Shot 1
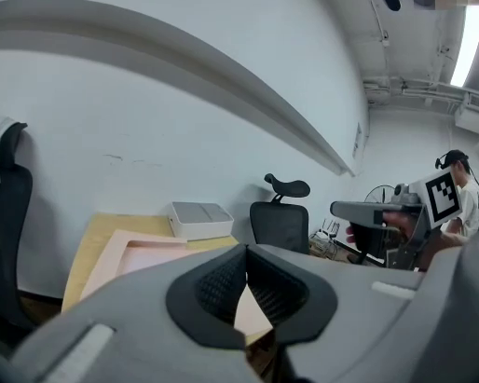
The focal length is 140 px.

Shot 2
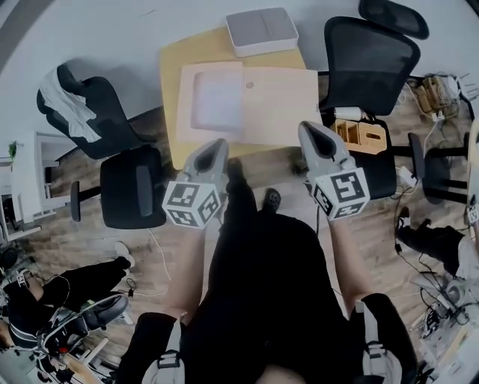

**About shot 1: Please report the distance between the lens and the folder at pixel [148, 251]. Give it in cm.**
Approximately 42 centimeters

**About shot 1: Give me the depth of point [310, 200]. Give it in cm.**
Approximately 162 centimeters

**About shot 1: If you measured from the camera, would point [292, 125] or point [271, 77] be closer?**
Point [271, 77]

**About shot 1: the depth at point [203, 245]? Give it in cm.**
Approximately 57 centimeters

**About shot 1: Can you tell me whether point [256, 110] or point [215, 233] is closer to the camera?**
Point [215, 233]

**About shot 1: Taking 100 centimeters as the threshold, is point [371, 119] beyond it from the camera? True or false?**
True

